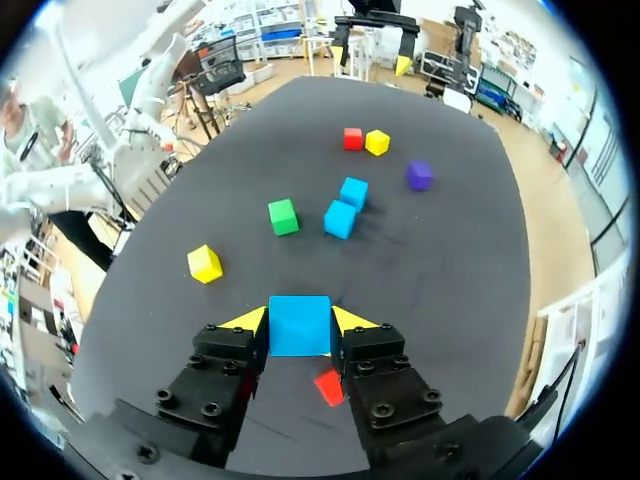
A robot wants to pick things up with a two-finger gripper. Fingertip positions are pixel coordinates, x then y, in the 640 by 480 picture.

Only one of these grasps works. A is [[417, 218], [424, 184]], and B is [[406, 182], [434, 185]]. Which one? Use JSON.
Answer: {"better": "B", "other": "finger_hits_object"}

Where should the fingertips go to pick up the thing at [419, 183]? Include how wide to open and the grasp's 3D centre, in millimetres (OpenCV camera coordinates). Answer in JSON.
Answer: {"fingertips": [[399, 179], [436, 178]], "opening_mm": 69, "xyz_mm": [172, -84, 285]}

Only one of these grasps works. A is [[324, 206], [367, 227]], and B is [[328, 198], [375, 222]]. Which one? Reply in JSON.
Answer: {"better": "A", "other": "slips"}

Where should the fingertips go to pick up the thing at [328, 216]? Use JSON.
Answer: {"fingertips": [[321, 216], [360, 232]]}

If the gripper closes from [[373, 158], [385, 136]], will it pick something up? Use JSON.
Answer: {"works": true}

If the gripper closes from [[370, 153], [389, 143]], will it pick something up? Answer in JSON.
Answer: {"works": true}

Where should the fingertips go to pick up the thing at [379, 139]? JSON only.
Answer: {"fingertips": [[363, 135], [391, 158]]}

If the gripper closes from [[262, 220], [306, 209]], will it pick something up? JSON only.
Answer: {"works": true}

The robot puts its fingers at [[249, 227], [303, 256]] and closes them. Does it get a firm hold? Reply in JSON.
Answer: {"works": false, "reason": "slips"}

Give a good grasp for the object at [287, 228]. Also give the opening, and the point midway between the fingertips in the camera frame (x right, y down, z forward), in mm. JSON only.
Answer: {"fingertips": [[266, 225], [304, 216]], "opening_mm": 51, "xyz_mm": [-28, -16, 270]}

